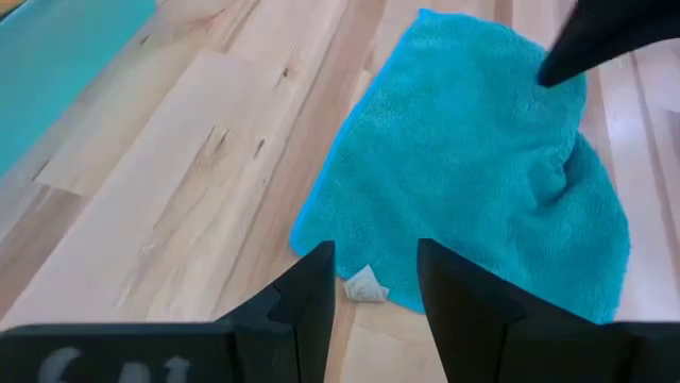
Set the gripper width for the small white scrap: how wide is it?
~1.8 cm.
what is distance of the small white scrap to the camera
~20.7 cm.
